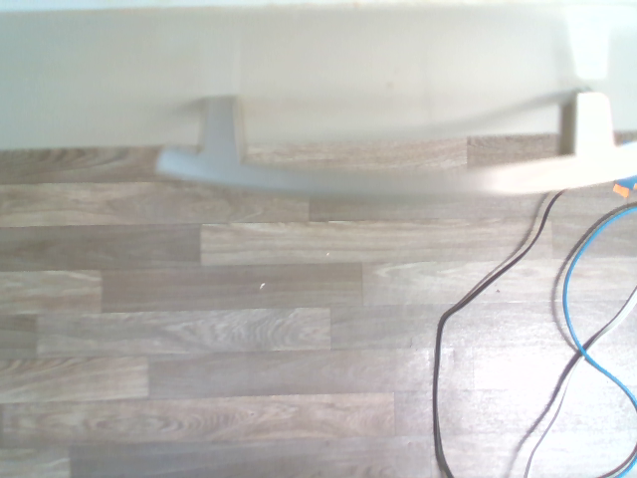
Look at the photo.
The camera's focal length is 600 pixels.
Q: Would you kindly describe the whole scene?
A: A pale surface with a long, curved, handle-like bar fills the top of the view, slightly out of focus. Below it is a floor of grey-brown wood-look planks, with dark, blue and light-coloured cables looping across the right side. Bright light washes out part of the floor at the lower right.
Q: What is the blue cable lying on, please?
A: The wood-look floor
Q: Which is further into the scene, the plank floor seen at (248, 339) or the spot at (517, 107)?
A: plank floor seen at (248, 339)
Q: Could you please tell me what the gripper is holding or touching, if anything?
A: No gripper fingers are clearly visible, and nothing appears to be held.
